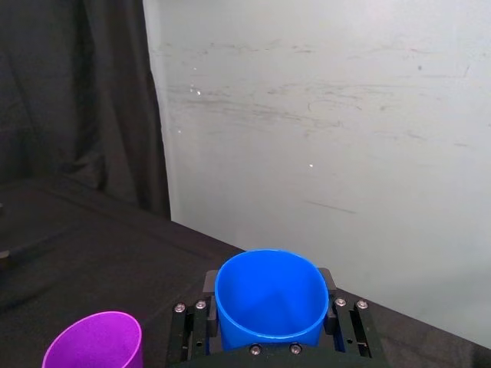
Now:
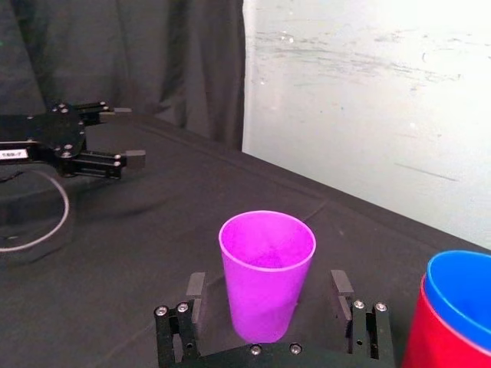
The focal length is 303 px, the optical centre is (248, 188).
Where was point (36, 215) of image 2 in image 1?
out of view
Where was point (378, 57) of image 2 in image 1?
[273, 107]
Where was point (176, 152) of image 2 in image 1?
[81, 220]
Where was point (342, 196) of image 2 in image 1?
[234, 253]
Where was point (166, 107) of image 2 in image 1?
[83, 165]
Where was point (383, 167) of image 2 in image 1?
[295, 204]
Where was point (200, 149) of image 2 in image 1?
[107, 214]
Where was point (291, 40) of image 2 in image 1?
[198, 92]
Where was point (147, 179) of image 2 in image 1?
[41, 259]
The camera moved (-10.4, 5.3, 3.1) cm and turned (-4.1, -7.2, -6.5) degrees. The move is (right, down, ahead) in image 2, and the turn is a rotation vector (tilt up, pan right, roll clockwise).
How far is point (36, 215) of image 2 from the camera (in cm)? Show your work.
In image 1: out of view, so can't triangulate
Depth ≈ 35.3 cm
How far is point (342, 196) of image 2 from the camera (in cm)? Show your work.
In image 1: (234, 253)
Lens distortion: small
With the camera's turn undone = (234, 253) rotated by (4.1, 7.2, 6.5) degrees = (266, 231)
Shift in x = 266 - 342 = -76 px
Pixels from centre = 266 - 248 = 18 px
Depth = (focal length · move right - pixels from centre · move ahead) / shift = (303 · (-10.4) - 18 · 3.1) / (-76) = (-3151.2 - 55.8) / (-76) = -3207 / (-76) = 42.2 cm
